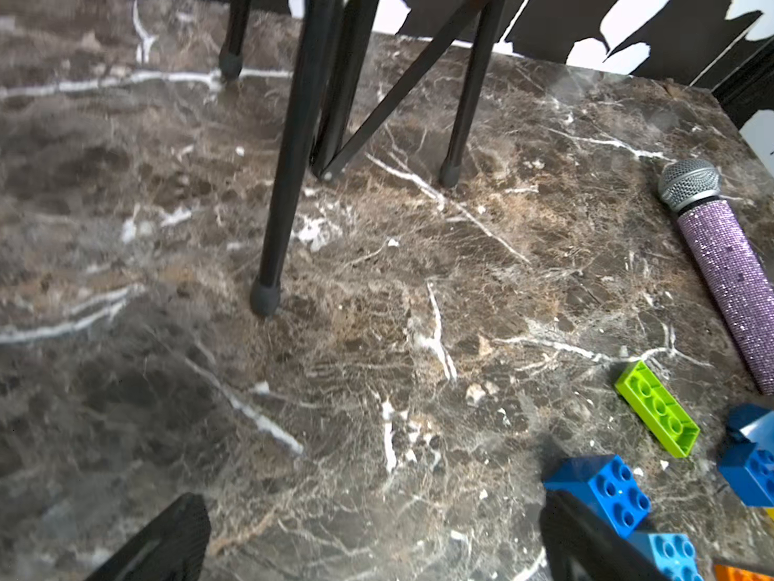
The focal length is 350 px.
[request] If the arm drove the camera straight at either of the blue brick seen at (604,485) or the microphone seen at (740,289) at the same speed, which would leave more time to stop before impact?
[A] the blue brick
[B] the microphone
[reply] B
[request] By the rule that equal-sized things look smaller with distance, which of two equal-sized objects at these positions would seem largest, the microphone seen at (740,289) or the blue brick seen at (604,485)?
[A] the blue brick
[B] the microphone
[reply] A
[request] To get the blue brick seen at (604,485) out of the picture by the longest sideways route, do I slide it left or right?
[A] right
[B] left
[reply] B
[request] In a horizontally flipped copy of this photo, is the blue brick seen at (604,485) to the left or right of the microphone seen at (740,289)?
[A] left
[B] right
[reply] B
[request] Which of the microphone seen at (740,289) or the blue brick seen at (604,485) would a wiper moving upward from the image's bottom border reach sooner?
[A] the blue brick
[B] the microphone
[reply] A
